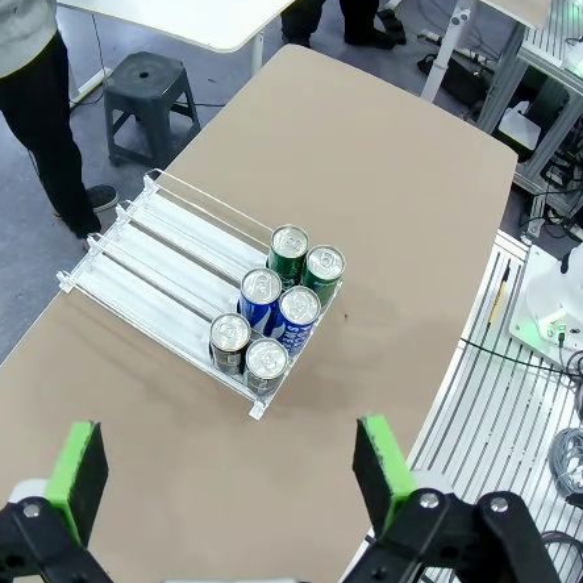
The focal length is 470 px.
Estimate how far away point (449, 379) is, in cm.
82.1
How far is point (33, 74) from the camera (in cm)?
104.0
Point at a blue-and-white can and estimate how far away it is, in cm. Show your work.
Position in the image: (259, 283)
Edge pixels: (240, 299), (277, 303)
Apparent size = sqrt((277 - 240)^2 + (303 - 299)^2) = 37 px
Actual size ≈ 4.6 cm
Depth = focal length * actual size / apparent size = 470 * 4.6 / 37 = 58.4 cm
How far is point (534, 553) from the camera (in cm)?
7.4
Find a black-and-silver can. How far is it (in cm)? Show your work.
Position in the image: (230, 336)
Edge pixels: (209, 344), (248, 344)
Apparent size = 248 - 209 = 39 px
Actual size ≈ 4.7 cm
Depth = focal length * actual size / apparent size = 470 * 4.7 / 39 = 56.6 cm
